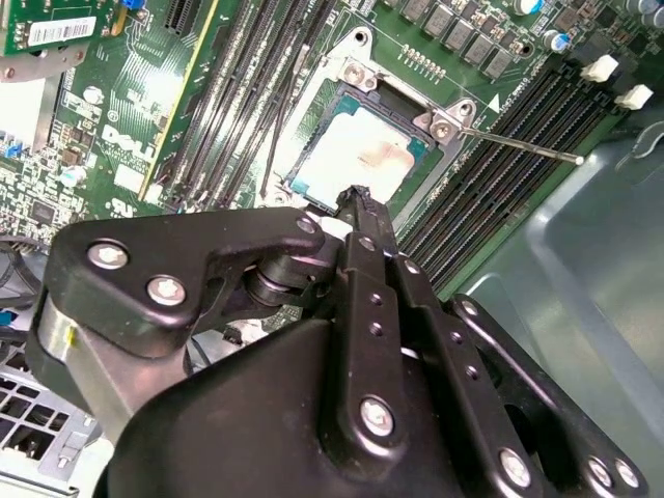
(1) Can you tell if the spot at (193, 89) is closer to the camera than the spot at (200, 166)? Return JSON.
Solution: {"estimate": true}
(2) Can you tell if the spot at (536, 232) is closer to the camera than the spot at (360, 72)? Return JSON.
Solution: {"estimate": false}
(3) Can you tell if the spot at (275, 257) is closer to the camera than the spot at (344, 138)? Return JSON.
Solution: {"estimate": true}
(4) How far away from the viewer does the spot at (655, 115) sit? Answer in mm. Return JSON.
Solution: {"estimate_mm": 172}
